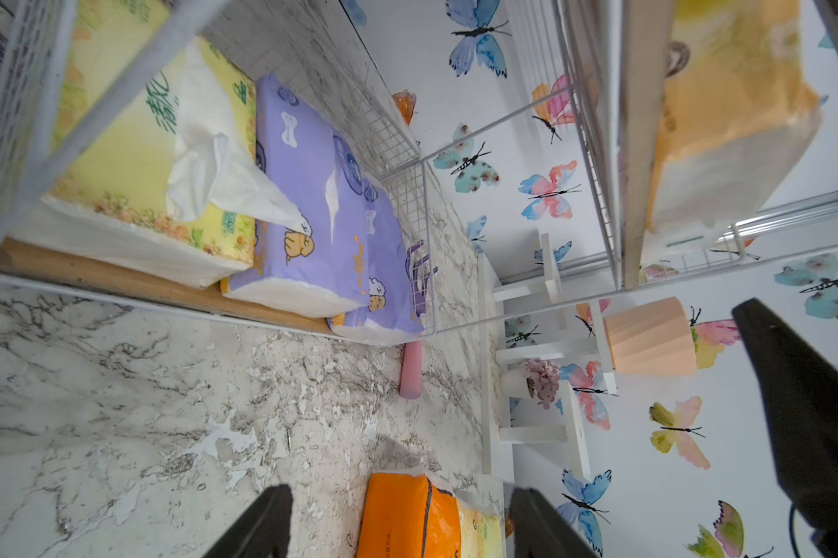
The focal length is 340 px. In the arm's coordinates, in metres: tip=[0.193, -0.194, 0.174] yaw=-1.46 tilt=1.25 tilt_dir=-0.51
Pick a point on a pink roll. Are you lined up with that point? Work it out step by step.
Pink roll: at (411, 377)
Going straight down, the gripper lands at: (114, 489)
Gap right in the picture ≈ 0.271 m
Gap up in the picture ≈ 0.106 m
Picture right, in the arm's axes = (cos(yaw), sin(yaw)) = (cos(-1.46), sin(-1.46)) = (0.111, -0.994)
Picture up, in the arm's axes = (-sin(yaw), cos(yaw)) = (0.994, 0.111)
Move = gap right × picture right + gap up × picture up = 0.271 × (0.111, -0.994) + 0.106 × (0.994, 0.111) = (0.135, -0.258) m
Goal = tip + move = (0.193, -0.194) + (0.135, -0.258) = (0.328, -0.452) m
Distance to move = √(0.135² + (-0.258)²) = 0.291 m
Lined up (within 0.02 m)? 0.291 ≥ 0.02, so no
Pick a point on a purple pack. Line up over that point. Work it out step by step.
Purple pack: at (306, 277)
Going straight down, the gripper lands at: (114, 489)
Gap right in the picture ≈ 0.041 m
Gap up in the picture ≈ 0.112 m
Picture right, in the arm's axes = (cos(yaw), sin(yaw)) = (cos(-1.46), sin(-1.46)) = (0.111, -0.994)
Picture up, in the arm's axes = (-sin(yaw), cos(yaw)) = (0.994, 0.111)
Move = gap right × picture right + gap up × picture up = 0.041 × (0.111, -0.994) + 0.112 × (0.994, 0.111) = (0.116, -0.028) m
Goal = tip + move = (0.193, -0.194) + (0.116, -0.028) = (0.309, -0.222) m
Distance to move = √(0.116² + (-0.028)²) = 0.119 m
Lined up to begin with (within 0.02 m)? 0.119 ≥ 0.02, so no
